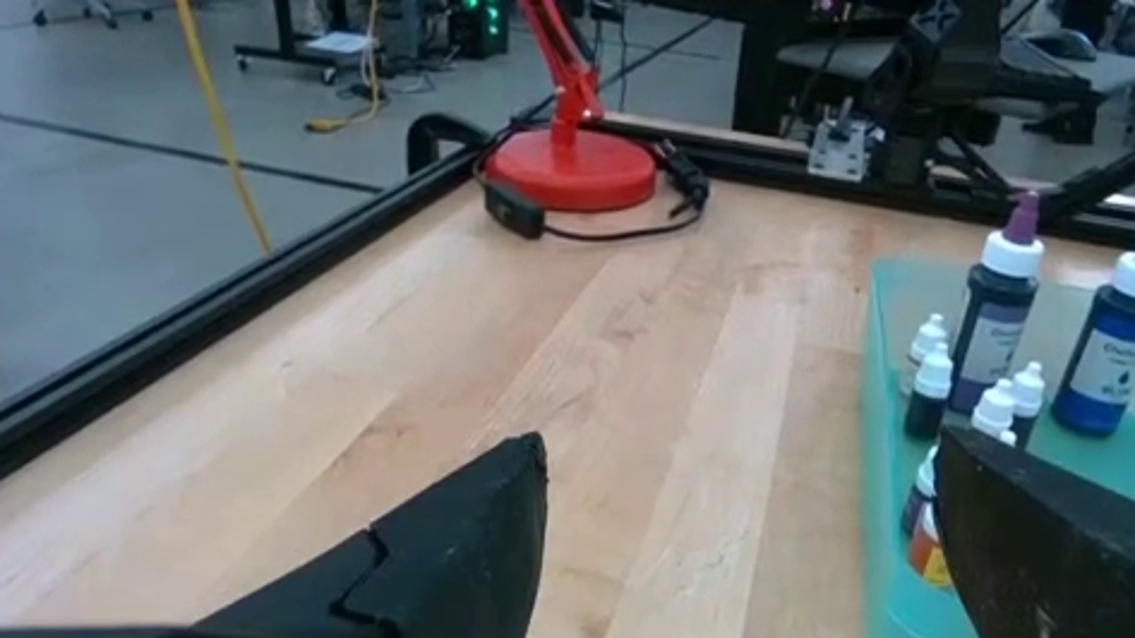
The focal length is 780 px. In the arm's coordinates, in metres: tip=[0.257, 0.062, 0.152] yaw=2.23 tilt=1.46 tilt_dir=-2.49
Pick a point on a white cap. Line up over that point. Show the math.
White cap: at (1025, 382)
Spot straight below the gripper: below the image
Gap right in the image ~ 0.172 m
Gap up in the image ~ 0.224 m
Image right, in the arm's axes = (cos(yaw), sin(yaw)) = (cos(2.23), sin(2.23)) = (-0.612, 0.790)
Image up, in the arm's axes = (-sin(yaw), cos(yaw)) = (-0.790, -0.612)
Move = gap right * image right + gap up * image up = 0.172 * (-0.612, 0.790) + 0.224 * (-0.790, -0.612) = (-0.282, -0.001) m
Target = tip + move = (0.257, 0.062) + (-0.282, -0.001) = (-0.025, 0.061) m
Distance to move = sqrt((-0.282)**2 + (-0.001)**2) = 0.282 m
Lined up to begin with (within 0.02 m)? 0.282 >= 0.02, so no
